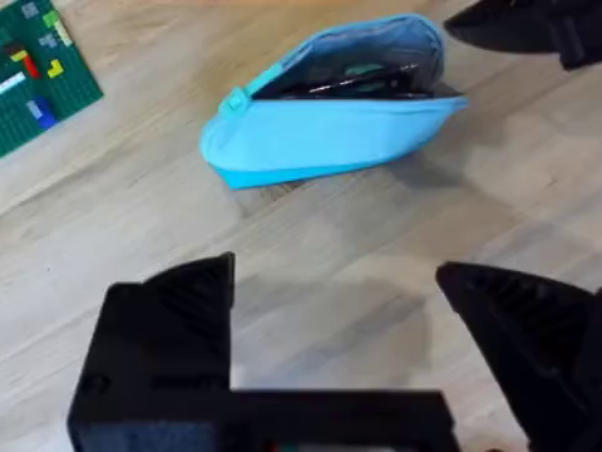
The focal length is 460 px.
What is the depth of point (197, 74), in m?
0.487
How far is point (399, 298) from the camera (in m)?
0.428
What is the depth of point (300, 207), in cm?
45.1
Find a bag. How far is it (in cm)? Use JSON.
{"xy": [343, 108], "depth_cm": 36.2}
